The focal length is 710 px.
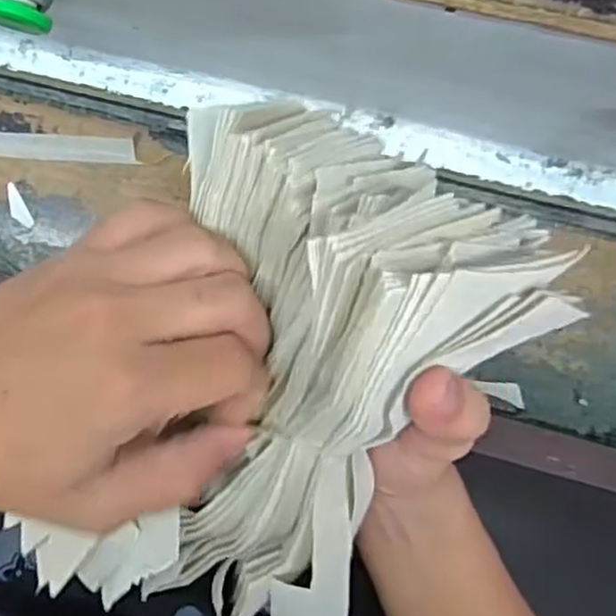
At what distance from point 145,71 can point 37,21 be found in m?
0.12

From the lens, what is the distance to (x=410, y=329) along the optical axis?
222 mm

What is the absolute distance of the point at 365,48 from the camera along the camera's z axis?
17.60 inches

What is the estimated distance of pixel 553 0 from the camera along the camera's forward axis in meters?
0.25

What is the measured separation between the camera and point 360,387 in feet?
0.79

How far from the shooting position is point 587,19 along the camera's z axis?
257mm

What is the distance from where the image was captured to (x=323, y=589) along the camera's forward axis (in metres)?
0.31

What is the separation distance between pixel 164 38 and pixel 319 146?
9.13 inches

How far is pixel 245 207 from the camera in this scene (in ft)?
0.86

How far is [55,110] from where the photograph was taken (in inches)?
20.98

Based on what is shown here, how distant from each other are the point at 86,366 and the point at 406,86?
31.7 centimetres

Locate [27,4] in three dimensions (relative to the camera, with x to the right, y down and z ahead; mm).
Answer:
(-142, -155, 322)

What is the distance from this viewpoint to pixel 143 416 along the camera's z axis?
0.22 metres

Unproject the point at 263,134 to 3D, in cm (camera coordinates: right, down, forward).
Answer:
(-1.7, -6.4, 25.2)

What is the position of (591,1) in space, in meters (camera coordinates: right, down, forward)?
(0.094, -0.107, 0.255)
